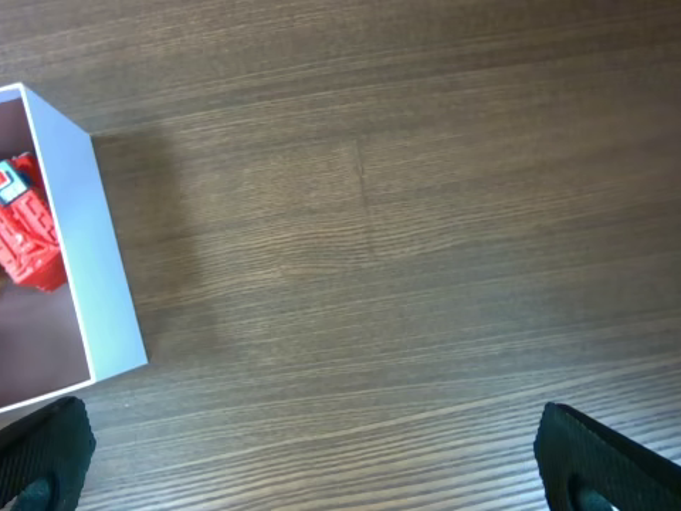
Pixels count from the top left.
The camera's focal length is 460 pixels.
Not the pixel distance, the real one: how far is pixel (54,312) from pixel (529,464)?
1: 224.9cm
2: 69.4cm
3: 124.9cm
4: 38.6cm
4
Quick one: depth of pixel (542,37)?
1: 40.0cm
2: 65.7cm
1
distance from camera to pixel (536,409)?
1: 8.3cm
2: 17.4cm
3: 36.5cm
3
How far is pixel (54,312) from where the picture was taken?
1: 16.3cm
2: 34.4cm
2
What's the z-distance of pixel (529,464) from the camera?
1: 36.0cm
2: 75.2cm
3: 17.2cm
1
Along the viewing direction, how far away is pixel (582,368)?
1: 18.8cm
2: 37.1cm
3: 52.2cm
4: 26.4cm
2
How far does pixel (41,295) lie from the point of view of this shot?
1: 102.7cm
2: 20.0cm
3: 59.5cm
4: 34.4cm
4
